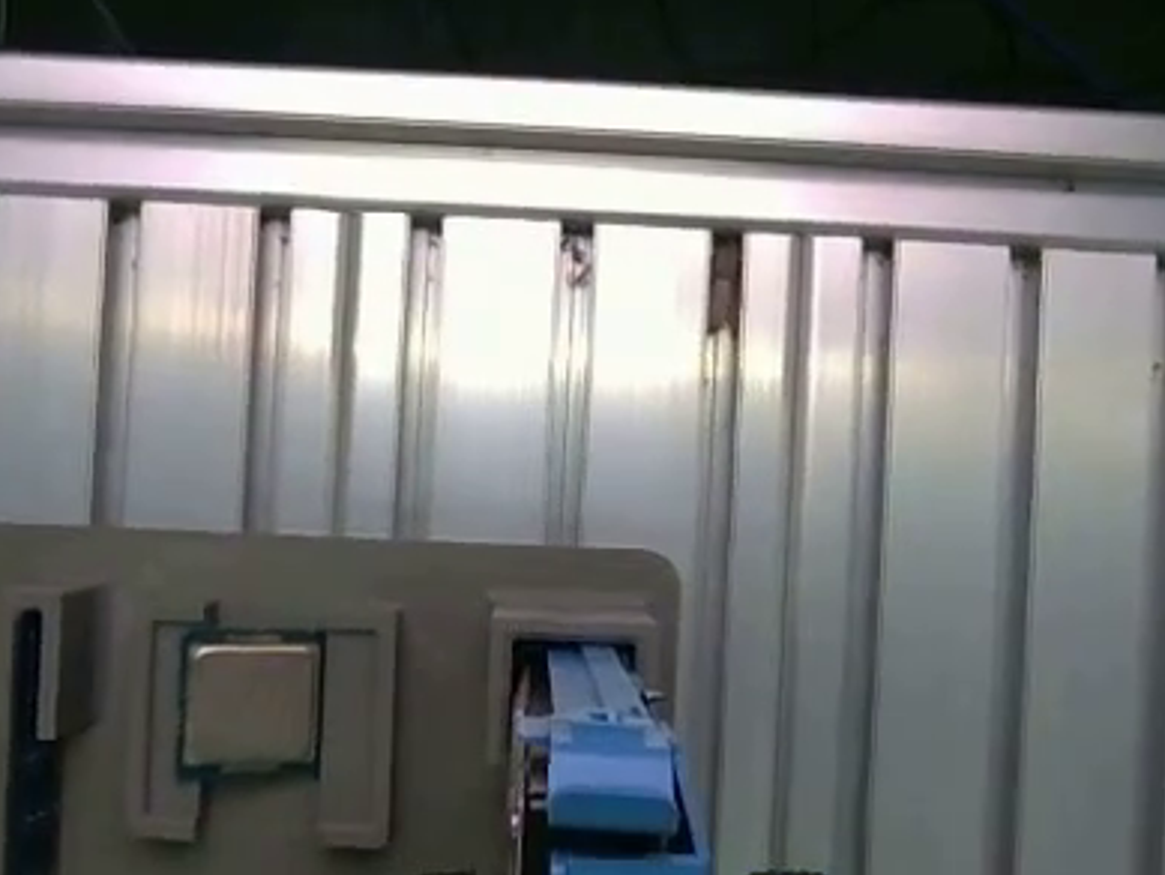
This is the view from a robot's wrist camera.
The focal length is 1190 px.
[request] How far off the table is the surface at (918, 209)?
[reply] 0 mm
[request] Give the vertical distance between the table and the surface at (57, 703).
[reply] 31 mm
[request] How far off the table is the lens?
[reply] 315 mm
